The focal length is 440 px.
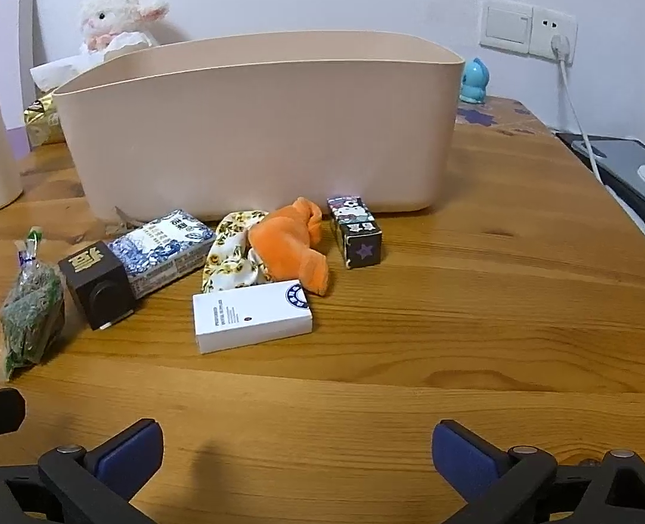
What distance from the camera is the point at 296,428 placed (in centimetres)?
17.9

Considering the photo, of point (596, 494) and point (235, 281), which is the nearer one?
point (596, 494)

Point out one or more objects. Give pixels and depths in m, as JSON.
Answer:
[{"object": "small dark patterned box", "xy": [354, 231], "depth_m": 0.262}, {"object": "blue patterned packet", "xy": [164, 248], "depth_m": 0.256}, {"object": "floral scrunchie", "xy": [232, 255], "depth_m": 0.250}, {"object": "orange cloth", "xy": [291, 245], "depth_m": 0.244}, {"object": "white box", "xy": [251, 315], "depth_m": 0.216}, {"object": "black cube box", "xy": [99, 284], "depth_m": 0.220}]

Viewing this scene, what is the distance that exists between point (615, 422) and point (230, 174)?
26.9cm

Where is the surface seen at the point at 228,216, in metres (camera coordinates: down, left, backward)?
(-0.031, 0.061, -0.290)

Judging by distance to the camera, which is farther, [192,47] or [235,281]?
[192,47]

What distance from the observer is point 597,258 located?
0.292 meters

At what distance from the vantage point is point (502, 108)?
0.628 metres

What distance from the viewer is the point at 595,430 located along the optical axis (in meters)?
0.171

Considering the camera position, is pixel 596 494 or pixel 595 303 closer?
pixel 596 494

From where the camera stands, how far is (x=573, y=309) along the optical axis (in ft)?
0.796

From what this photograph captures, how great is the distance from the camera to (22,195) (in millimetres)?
404

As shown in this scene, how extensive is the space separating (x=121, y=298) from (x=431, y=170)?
0.708ft

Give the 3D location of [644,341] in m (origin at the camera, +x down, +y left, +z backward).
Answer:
(0.041, -0.199, -0.218)

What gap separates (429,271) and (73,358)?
21.6 cm

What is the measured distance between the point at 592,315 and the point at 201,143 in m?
0.267

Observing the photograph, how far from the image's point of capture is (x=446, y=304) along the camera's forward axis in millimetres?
246

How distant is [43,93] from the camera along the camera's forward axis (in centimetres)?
54.8
